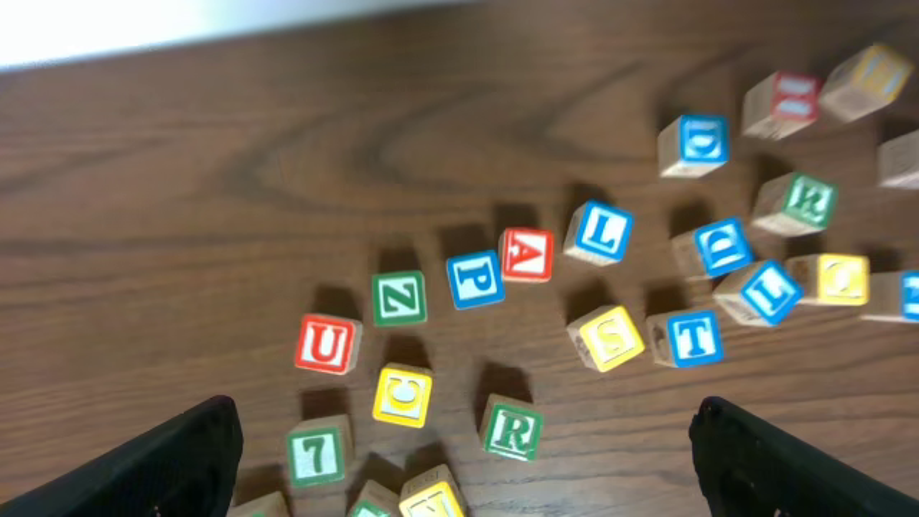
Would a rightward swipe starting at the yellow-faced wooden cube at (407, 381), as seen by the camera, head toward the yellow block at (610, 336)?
yes
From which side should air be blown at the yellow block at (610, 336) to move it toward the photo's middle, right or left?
right
